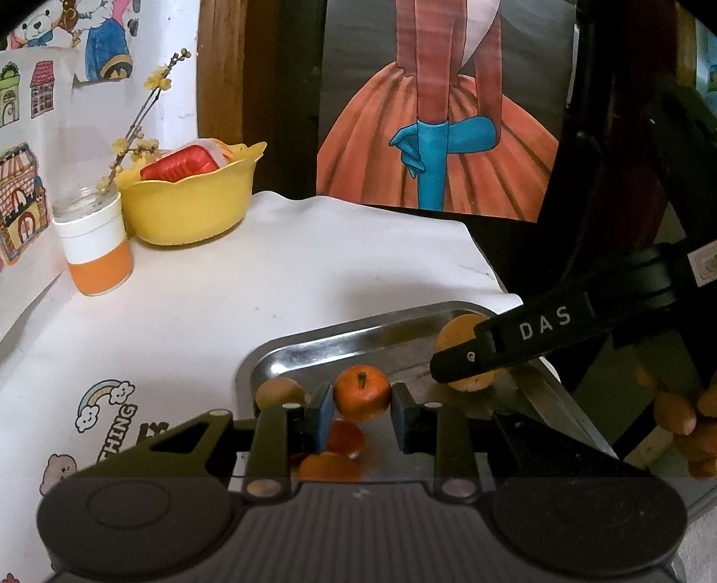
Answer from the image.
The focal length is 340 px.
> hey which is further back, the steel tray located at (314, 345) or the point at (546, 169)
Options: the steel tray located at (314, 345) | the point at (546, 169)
the point at (546, 169)
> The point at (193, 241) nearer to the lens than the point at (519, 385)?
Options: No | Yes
No
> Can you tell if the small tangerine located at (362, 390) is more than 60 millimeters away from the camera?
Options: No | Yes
Yes
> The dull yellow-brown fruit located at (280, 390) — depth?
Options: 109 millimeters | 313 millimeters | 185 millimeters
185 millimeters
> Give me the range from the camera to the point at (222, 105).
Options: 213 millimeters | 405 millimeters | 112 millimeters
405 millimeters
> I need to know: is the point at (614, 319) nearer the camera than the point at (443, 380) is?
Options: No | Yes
Yes
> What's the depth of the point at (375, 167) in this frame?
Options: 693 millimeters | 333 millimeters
693 millimeters
